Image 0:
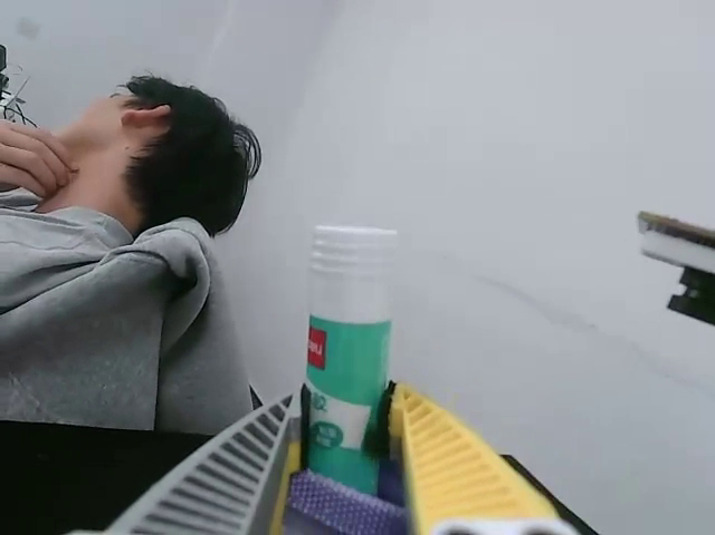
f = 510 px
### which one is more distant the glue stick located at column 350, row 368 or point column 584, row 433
point column 584, row 433

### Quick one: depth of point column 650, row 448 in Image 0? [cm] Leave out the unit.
58.1

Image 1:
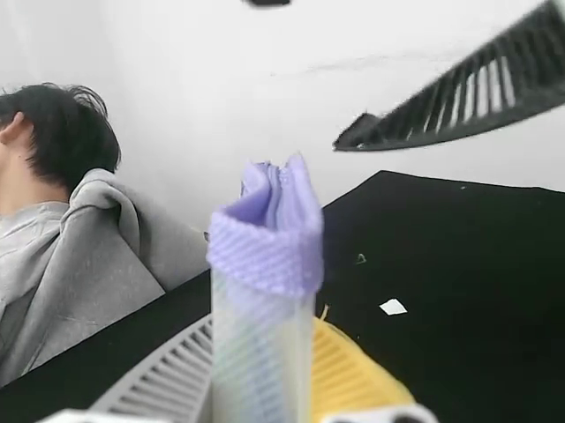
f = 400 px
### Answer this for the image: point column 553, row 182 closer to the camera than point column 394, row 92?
Yes.

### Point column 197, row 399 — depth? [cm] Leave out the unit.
11.8

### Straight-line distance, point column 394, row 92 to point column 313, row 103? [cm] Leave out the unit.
19.8

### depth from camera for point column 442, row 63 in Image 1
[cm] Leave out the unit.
67.0

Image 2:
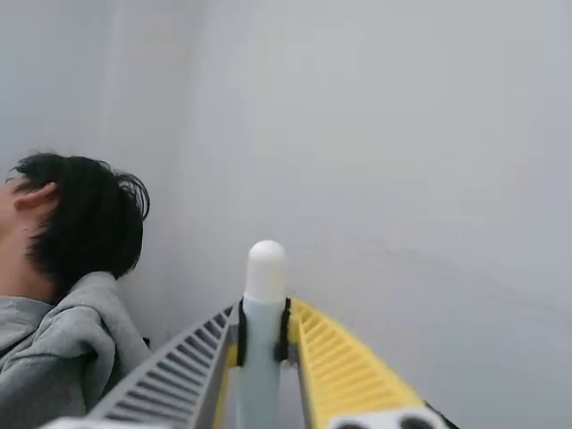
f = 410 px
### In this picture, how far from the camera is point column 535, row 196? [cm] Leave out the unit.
53.7

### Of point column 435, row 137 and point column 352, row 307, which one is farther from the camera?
point column 352, row 307

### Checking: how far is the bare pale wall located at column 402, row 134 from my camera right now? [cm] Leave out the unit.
66.8

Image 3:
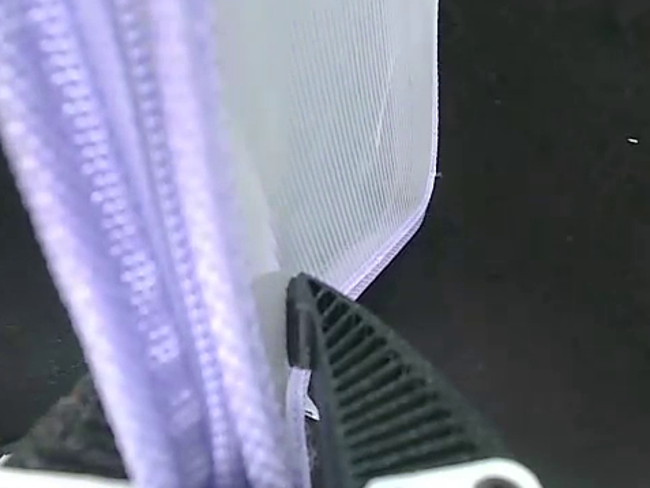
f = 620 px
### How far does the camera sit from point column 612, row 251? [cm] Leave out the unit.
27.4

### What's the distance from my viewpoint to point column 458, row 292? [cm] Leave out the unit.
27.0

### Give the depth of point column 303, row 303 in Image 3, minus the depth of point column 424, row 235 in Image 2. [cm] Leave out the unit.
-51.4

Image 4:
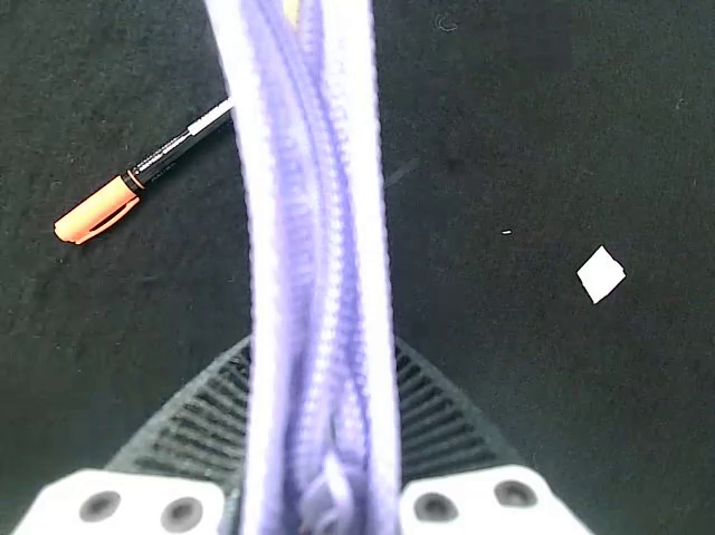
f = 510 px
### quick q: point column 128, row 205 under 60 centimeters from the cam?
Yes.

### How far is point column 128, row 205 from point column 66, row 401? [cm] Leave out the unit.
9.9

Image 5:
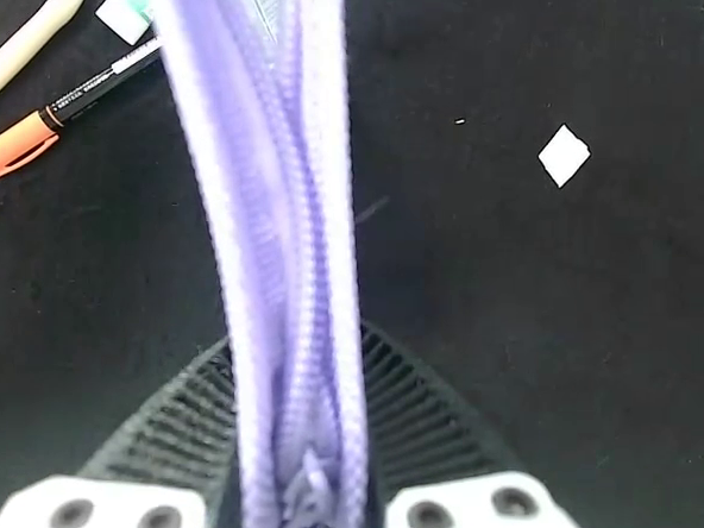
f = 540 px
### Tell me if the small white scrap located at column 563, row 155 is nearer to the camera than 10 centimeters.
No.

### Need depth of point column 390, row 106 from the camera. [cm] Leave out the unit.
26.6

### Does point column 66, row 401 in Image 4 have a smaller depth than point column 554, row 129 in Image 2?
Yes.

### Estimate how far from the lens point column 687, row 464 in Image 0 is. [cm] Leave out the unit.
55.2

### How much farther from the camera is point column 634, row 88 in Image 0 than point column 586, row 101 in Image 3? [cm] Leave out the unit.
39.1

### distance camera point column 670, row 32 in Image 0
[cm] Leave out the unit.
61.6

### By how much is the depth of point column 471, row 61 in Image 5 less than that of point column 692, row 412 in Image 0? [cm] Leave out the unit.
29.0

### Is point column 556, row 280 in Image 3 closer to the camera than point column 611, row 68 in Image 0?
Yes.

